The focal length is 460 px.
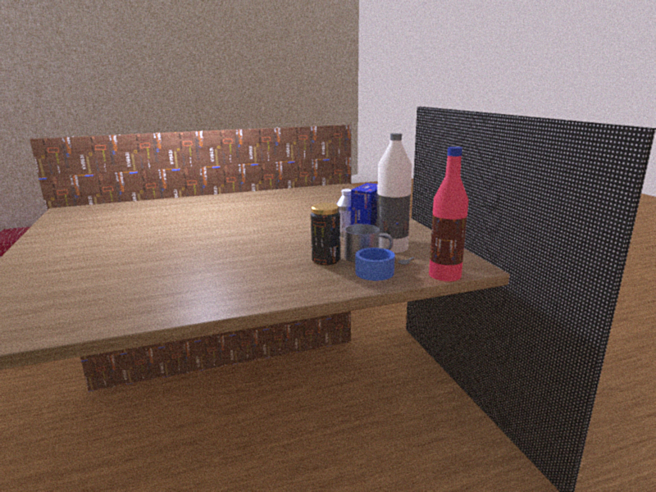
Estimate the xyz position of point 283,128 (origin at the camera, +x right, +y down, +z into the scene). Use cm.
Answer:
(-18.7, -49.4, 191.2)

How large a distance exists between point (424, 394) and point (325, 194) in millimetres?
958

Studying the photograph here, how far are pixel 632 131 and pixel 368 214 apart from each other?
67.4 centimetres

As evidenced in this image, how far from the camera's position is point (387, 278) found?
1.07m

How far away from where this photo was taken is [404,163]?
45.76 inches

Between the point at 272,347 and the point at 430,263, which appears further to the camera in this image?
the point at 272,347

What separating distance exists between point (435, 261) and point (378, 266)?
0.439 feet

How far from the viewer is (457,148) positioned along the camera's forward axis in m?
0.98

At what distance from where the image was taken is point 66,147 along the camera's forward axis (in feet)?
5.54

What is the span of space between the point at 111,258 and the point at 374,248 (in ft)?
2.31

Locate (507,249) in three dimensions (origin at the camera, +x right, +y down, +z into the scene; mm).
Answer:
(631, 13, 1605)

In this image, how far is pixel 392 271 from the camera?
1.08 metres

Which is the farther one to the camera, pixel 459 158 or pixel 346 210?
pixel 346 210

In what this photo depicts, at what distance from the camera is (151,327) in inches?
34.51

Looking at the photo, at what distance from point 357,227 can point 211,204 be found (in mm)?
755

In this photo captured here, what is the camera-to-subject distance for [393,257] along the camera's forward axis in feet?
3.53

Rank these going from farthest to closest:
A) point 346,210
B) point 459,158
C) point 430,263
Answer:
point 346,210 → point 430,263 → point 459,158

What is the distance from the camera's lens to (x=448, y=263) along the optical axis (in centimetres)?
104.2

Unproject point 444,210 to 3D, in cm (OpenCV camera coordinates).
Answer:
(25.8, -7.9, 100.6)

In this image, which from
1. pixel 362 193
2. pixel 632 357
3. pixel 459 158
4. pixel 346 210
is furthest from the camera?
pixel 632 357

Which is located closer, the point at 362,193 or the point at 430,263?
the point at 430,263

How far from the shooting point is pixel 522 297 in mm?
1557

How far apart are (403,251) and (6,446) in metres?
1.67
